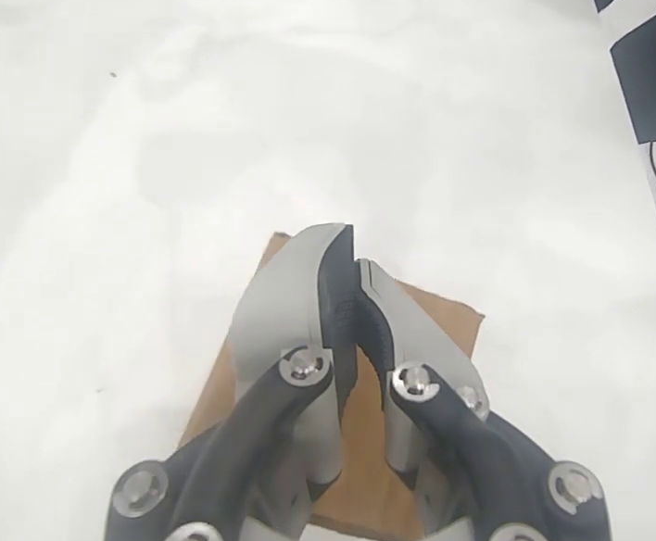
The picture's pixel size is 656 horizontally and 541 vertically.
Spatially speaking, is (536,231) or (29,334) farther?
(536,231)

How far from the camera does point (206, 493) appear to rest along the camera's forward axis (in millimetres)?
70

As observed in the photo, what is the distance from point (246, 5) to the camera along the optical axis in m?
0.280

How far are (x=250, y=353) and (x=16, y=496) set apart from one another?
6.74 inches

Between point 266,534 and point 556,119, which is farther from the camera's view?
point 556,119

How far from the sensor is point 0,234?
22.6cm

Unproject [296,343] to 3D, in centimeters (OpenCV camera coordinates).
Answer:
(-0.7, 1.6, 10.0)

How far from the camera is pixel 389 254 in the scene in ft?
0.811

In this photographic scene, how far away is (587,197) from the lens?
0.273 metres

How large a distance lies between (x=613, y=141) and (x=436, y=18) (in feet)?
0.489

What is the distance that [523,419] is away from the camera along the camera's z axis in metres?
0.231

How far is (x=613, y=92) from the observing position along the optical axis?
29.9 centimetres

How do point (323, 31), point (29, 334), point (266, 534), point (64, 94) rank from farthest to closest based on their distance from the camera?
point (323, 31), point (64, 94), point (29, 334), point (266, 534)

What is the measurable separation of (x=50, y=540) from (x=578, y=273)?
30.3 cm

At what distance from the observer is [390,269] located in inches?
9.63

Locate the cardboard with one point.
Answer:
(358, 496)

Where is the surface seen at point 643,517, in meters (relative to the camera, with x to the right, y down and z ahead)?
(0.172, 0.135, 0.222)

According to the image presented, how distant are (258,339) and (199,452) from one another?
2.9 cm
